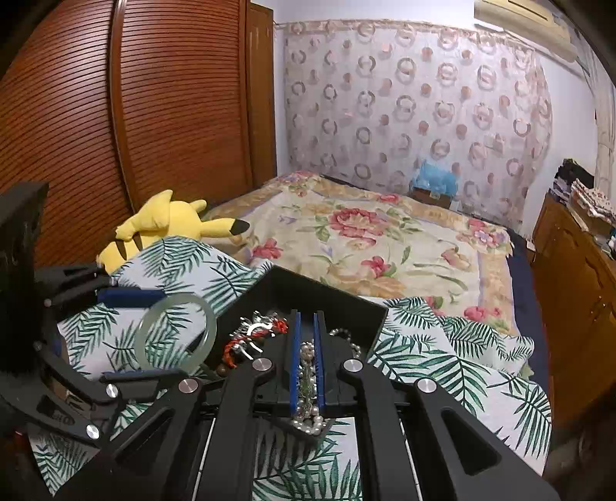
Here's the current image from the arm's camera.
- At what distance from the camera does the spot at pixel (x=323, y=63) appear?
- 149.9 cm
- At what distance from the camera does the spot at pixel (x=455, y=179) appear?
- 150.8 cm
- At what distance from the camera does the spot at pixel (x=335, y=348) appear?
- 9.2 cm
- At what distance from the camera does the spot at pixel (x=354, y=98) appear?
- 158.5 cm
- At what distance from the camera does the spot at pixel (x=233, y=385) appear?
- 6.6 cm
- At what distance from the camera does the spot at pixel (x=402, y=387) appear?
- 7.0 cm
